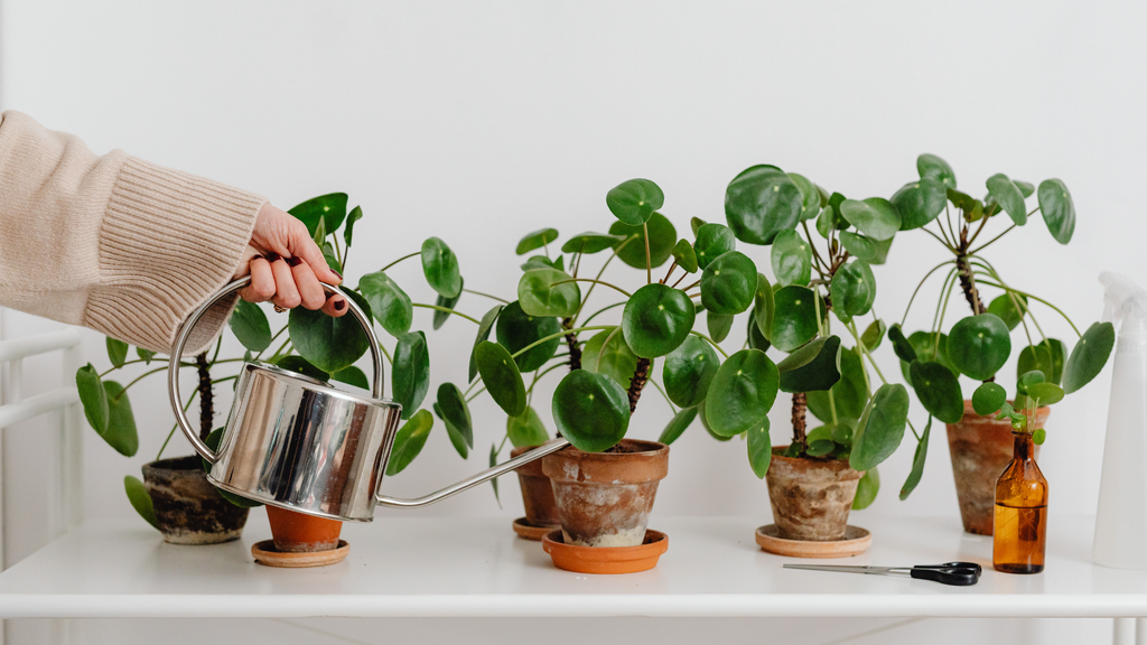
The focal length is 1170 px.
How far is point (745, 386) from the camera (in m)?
1.02
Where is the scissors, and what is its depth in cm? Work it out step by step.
Location: (916, 571)
Endpoints: (783, 564), (978, 573)
Size in the image = √((978 − 783)² + (573 − 564)²) = 195 px
Physical size ≈ 18.0 cm
Depth = focal length × physical size / size in the image = 1170 × 18.0 / 195 = 108.0 cm
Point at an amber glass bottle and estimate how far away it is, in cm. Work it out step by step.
Location: (1020, 513)
Endpoints: (1017, 572), (1024, 432)
Size in the image = √((1024 − 1017)² + (572 − 432)²) = 140 px
Physical size ≈ 13.3 cm
Depth = focal length × physical size / size in the image = 1170 × 13.3 / 140 = 111.2 cm
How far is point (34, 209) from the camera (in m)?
0.96
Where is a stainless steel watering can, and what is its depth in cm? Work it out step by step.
Location: (313, 436)
Endpoints: (171, 395), (563, 447)
Size in the image = √((563 − 171)² + (447 − 395)²) = 395 px
Physical size ≈ 32.2 cm
Depth = focal length × physical size / size in the image = 1170 × 32.2 / 395 = 95.4 cm
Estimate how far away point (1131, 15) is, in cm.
140.3
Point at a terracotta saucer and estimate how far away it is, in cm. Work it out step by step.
Location: (606, 554)
Endpoints: (546, 552), (668, 549)
Size in the image = √((668 − 546)² + (552 − 549)²) = 122 px
Physical size ≈ 11.5 cm
Depth = focal length × physical size / size in the image = 1170 × 11.5 / 122 = 110.3 cm
